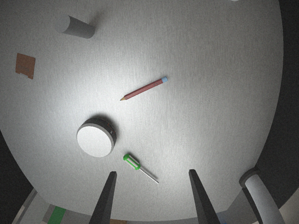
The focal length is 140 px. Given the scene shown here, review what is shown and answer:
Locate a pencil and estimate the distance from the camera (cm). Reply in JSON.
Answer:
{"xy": [145, 88], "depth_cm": 23.9}

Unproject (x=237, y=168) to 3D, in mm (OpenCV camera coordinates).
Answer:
(275, 175, 334)

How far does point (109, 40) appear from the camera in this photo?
0.21 m

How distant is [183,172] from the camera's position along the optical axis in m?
0.33

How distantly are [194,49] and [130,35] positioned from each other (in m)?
0.12

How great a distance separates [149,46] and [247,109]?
25.8 centimetres

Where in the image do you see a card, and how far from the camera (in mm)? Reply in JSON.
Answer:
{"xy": [25, 65], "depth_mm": 221}

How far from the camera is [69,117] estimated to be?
0.27 meters

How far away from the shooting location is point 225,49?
21.3 cm

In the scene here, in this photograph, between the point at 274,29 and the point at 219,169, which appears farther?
the point at 219,169

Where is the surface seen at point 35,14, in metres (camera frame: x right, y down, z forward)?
(-0.267, -0.230, 0.174)

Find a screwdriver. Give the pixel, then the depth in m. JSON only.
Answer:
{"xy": [136, 165], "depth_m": 0.299}

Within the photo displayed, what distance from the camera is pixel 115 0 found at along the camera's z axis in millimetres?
182

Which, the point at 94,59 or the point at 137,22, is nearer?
the point at 137,22

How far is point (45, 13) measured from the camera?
17.8 cm

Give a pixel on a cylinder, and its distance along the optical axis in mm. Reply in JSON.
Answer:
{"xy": [73, 27], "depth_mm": 139}

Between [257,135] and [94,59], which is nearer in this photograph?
[94,59]

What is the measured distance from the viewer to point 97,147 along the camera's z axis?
259mm

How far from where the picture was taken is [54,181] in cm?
37.8

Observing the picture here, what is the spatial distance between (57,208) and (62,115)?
2072 mm

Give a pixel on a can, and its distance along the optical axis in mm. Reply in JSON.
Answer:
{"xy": [97, 137], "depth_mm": 249}

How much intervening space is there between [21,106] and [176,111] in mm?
423
